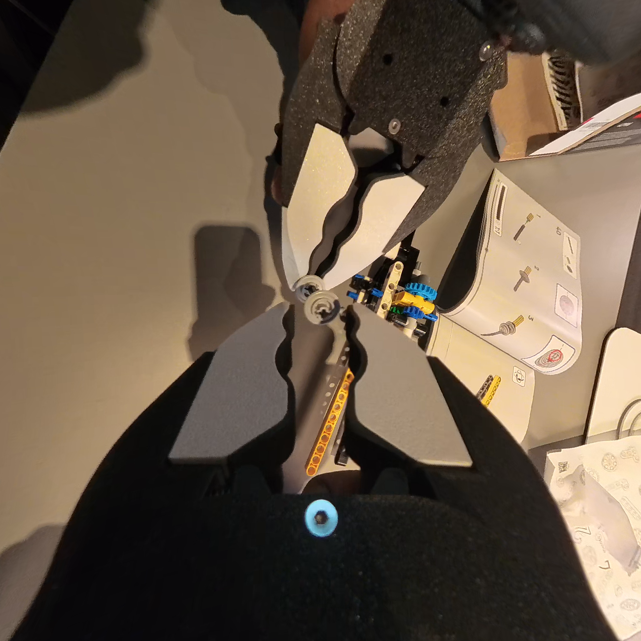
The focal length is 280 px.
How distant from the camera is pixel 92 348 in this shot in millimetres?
187

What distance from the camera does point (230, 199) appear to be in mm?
213

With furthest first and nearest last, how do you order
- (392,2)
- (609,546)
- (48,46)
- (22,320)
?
(609,546) > (48,46) > (22,320) > (392,2)

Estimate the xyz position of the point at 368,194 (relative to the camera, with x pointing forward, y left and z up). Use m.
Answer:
(0.148, -0.025, 0.067)

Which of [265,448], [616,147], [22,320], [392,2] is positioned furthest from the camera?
[616,147]

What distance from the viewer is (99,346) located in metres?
0.19

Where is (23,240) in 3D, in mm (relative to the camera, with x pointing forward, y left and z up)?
(180, 190, 52)

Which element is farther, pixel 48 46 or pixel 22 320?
pixel 48 46

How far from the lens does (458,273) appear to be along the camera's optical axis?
0.27 m

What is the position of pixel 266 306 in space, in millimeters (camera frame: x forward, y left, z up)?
(218, 42, 12)

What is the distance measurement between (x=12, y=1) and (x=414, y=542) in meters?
0.35

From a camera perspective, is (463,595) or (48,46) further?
(48,46)

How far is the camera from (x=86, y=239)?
0.19 m

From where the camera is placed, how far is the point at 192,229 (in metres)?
0.21

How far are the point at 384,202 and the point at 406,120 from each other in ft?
0.12

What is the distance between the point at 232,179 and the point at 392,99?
13.6cm

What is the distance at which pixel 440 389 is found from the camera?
0.08 metres

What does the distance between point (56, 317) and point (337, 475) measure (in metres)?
0.23

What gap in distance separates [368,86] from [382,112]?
0.038ft

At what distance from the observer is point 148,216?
0.653 ft

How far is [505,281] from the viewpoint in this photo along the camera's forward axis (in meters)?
0.23

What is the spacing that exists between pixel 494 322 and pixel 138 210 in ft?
0.94

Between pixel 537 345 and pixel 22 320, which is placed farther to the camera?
pixel 537 345
